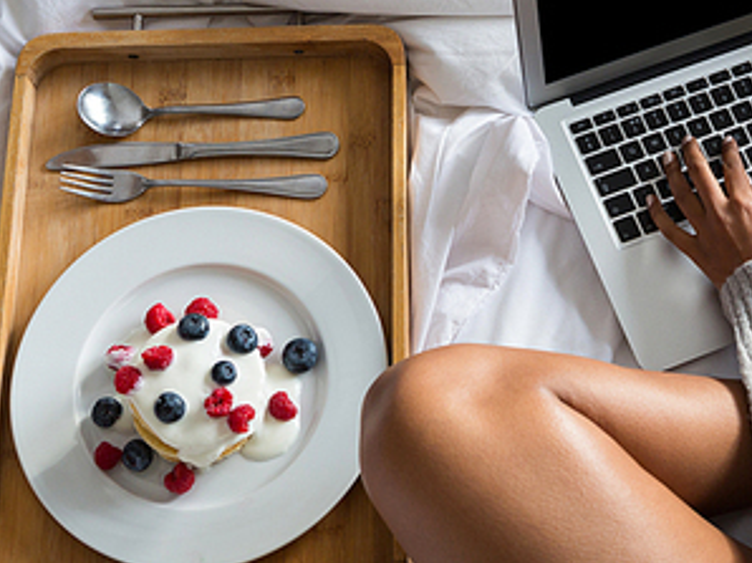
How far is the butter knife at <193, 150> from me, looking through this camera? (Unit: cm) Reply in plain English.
Relative to the camera, the butter knife at <193, 150> sits at a depth of 101.0 centimetres.
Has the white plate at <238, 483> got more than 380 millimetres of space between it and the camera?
yep
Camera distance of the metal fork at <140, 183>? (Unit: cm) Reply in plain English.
The camera is separated from the metal fork at <140, 183> by 100.1 centimetres.
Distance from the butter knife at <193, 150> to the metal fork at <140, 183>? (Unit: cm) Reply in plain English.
The distance from the metal fork at <140, 183> to the butter knife at <193, 150> is 4.6 centimetres.
